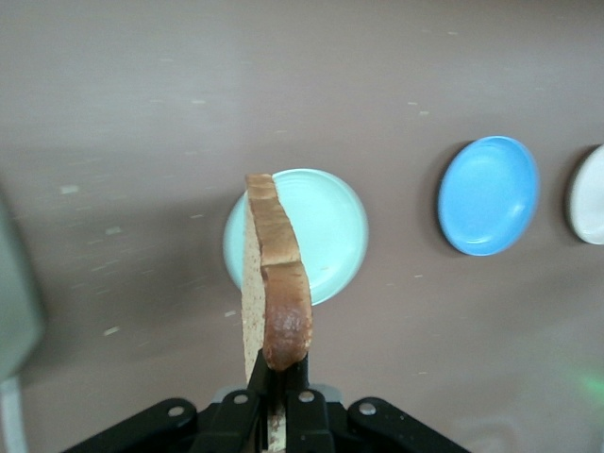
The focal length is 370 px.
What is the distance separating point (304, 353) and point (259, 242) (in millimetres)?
51

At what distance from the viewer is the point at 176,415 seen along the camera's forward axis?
0.347 feet

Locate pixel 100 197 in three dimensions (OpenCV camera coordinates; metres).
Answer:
(-0.248, -0.040, 0.441)

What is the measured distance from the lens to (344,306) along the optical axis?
0.579 meters

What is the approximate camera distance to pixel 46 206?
42.4 cm

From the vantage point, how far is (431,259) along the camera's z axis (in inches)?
24.05

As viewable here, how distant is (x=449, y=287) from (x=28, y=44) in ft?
2.201

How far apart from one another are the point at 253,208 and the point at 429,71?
1.542ft

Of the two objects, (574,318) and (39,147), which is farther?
(574,318)

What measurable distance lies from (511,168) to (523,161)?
0.84 inches

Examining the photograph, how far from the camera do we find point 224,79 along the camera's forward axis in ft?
1.495

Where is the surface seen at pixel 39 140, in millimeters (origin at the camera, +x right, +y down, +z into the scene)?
(-300, -102, 410)

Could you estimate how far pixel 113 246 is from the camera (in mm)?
457

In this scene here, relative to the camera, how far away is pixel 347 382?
2.013 ft

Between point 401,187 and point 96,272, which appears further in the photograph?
point 401,187

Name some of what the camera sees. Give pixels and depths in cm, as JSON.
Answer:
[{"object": "bread slice", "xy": [274, 283], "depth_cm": 14.1}]

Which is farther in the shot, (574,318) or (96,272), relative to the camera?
(574,318)

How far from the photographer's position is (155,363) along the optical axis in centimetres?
50.6
